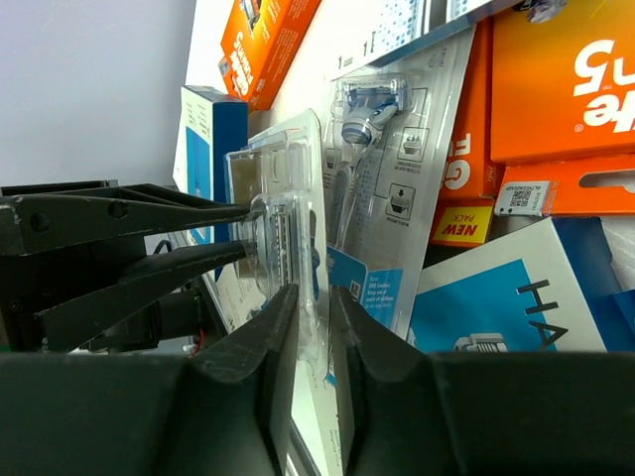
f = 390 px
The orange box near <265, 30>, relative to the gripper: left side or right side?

Left.

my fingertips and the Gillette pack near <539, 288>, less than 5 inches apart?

Yes.

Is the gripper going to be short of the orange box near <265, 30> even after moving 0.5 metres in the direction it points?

No.

